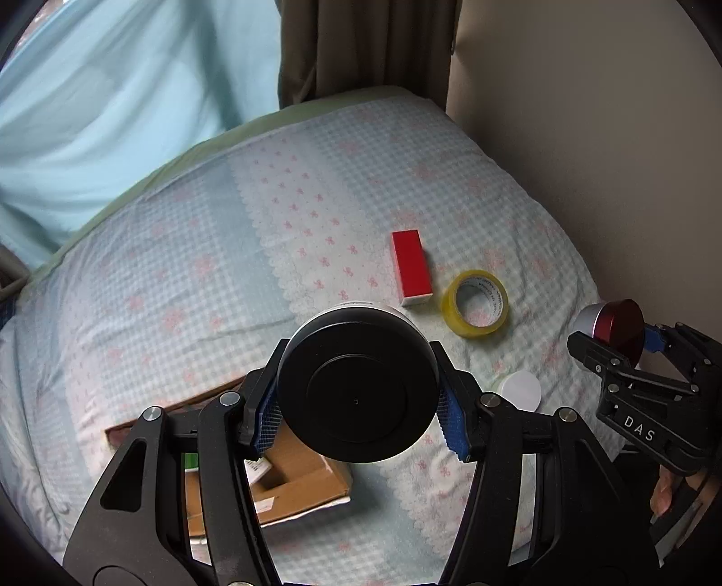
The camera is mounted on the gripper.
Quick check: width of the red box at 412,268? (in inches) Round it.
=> About 2 inches.
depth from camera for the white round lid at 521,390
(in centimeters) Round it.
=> Estimated at 31 centimeters.
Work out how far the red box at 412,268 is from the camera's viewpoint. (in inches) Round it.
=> Looks like 15 inches.
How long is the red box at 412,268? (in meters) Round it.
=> Looks like 0.11 meters.
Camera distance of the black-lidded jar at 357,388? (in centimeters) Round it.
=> It's roughly 7 centimeters from the lens.
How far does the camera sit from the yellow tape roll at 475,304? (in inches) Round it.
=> It's 16 inches away.
